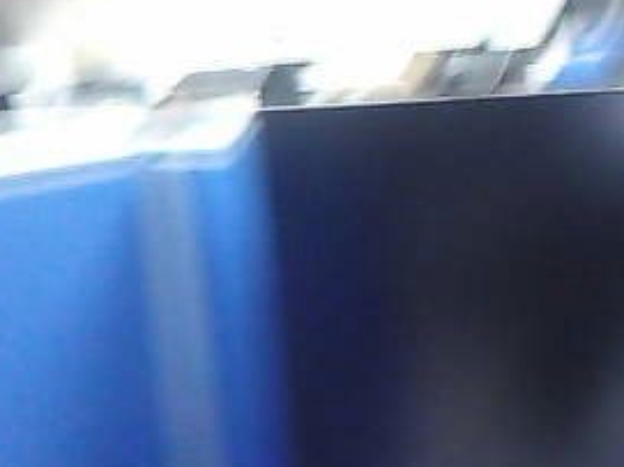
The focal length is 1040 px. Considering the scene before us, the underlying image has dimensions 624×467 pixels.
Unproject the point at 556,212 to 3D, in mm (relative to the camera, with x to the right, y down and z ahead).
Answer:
(132, -10, 562)

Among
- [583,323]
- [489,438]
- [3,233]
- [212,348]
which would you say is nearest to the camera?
[583,323]

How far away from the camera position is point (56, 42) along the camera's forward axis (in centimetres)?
347.9

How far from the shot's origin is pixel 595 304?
559 millimetres

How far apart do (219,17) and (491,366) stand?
2.945 metres

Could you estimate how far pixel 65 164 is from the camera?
887mm

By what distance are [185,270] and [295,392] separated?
0.285 meters

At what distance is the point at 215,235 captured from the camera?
0.958 metres

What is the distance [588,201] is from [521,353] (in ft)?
0.338

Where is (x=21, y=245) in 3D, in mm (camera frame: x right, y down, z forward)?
(-219, 6, 855)

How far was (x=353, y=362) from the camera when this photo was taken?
0.684m

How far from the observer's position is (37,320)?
0.869 metres

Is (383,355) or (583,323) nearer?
(583,323)

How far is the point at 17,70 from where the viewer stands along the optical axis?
11.487 feet

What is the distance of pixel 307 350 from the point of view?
0.708 metres

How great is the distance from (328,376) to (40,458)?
28.9 cm

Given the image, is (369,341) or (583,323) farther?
(369,341)

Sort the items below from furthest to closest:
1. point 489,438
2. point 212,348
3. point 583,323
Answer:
point 212,348 → point 489,438 → point 583,323

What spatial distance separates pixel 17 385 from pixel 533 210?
46.2 centimetres

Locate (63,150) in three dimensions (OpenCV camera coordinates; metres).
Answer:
(-0.200, -0.069, 0.892)

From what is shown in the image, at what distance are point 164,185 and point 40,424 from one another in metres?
0.220

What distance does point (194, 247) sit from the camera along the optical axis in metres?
0.974
